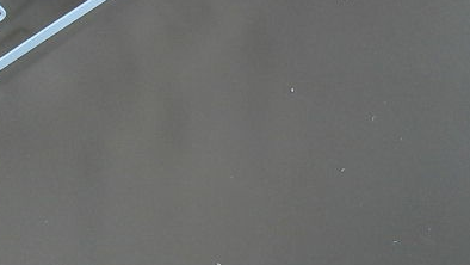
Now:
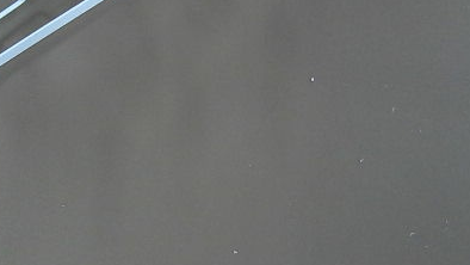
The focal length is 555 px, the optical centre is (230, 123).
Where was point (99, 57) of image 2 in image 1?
[79, 73]
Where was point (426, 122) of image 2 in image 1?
[407, 130]
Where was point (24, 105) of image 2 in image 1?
[6, 122]
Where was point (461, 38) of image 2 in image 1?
[439, 46]
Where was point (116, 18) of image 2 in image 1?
[95, 33]
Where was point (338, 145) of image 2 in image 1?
[319, 155]
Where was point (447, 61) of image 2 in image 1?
[427, 69]
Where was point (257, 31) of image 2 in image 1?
[236, 43]
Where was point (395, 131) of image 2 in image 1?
[376, 140]
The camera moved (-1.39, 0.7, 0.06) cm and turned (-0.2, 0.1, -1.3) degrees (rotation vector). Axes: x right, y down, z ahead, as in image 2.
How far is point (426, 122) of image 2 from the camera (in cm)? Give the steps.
In image 1: (407, 130)
Lens distortion: small
Corrected for the turn = (407, 130) rotated by (0.2, -0.1, 1.3) degrees = (406, 132)
Parallax in x = 406 - 426 = -20 px
Pixels from centre = 406 - 230 = 176 px
Depth = (focal length * move right - pixels from centre * move ahead) / parallax = (555 * (-1.39) - 176 * 0.06) / (-20) = (-771.45 - 10.56) / (-20) = -782.01 / (-20) = 39.1 cm
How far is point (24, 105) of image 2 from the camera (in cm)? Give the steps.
In image 1: (6, 122)
Lens distortion: small
Corrected for the turn = (6, 122) rotated by (0.2, -0.1, 1.3) degrees = (5, 115)
Parallax in x = 5 - 24 = -19 px
Pixels from centre = 5 - 230 = -225 px
Depth = (focal length * move right - pixels from centre * move ahead) / parallax = (555 * (-1.39) - (-225) * 0.06) / (-19) = (-771.45 - (-13.5)) / (-19) = -757.95 / (-19) = 39.9 cm
